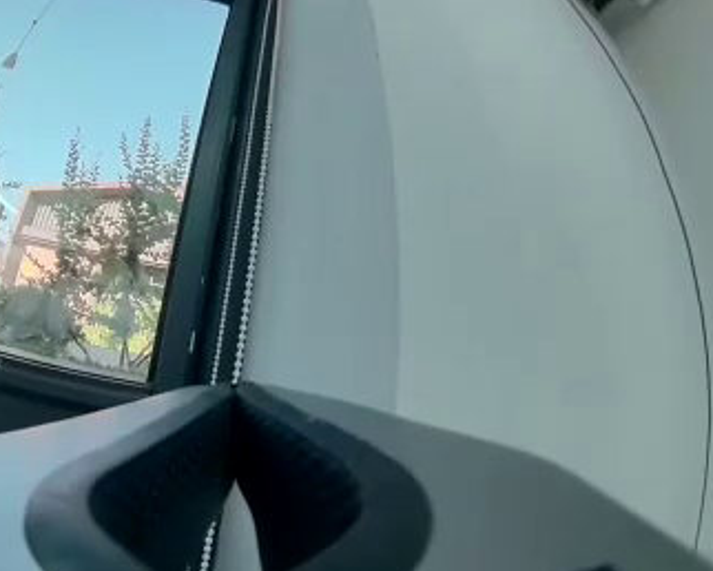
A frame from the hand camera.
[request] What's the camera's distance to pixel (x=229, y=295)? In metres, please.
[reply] 0.315 m
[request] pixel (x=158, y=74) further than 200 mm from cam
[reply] Yes
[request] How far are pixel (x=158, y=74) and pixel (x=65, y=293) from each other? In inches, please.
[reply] 13.8 in
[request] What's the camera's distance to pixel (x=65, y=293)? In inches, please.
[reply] 11.4 in
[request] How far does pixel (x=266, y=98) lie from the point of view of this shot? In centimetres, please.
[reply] 37.9 cm
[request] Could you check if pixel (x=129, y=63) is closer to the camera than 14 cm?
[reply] No
